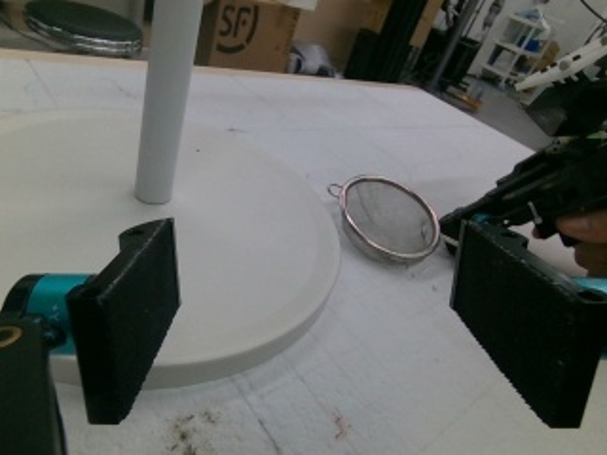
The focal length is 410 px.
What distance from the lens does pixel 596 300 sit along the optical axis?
0.067 metres

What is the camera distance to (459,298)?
0.337ft

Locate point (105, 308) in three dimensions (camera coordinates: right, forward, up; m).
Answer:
(-0.032, 0.064, -0.013)

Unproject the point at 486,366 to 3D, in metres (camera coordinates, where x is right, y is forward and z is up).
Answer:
(0.091, 0.211, -0.070)

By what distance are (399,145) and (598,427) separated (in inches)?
12.16

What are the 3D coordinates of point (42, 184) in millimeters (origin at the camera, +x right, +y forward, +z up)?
(-127, 192, 21)

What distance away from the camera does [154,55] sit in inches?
6.73

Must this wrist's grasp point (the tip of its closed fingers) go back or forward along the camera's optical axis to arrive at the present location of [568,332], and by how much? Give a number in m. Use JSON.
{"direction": "back", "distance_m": 0.045}

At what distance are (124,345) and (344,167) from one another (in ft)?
0.982

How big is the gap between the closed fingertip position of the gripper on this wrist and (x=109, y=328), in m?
0.060

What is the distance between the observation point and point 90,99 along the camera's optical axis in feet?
0.994

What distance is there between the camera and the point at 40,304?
7.1cm

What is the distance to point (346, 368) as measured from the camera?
180 mm

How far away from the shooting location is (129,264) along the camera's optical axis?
0.076 m

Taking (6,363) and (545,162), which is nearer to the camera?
(6,363)

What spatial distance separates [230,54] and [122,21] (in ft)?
1.966

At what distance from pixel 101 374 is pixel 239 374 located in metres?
0.099

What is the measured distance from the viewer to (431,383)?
190 millimetres

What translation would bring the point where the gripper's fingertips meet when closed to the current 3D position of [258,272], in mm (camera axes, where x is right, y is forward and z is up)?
(-24, 81, -14)

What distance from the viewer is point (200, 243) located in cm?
19.6

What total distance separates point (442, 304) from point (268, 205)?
0.381ft

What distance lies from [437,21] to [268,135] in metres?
3.826

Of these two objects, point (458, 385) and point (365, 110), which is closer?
point (458, 385)

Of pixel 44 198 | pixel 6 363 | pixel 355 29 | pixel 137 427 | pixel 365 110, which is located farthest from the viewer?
pixel 355 29

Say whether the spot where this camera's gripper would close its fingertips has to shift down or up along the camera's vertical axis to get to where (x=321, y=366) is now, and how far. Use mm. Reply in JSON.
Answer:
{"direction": "down", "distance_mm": 52}

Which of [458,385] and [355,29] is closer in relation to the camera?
[458,385]

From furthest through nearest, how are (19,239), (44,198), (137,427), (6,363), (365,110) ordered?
(365,110) > (44,198) > (19,239) > (137,427) > (6,363)
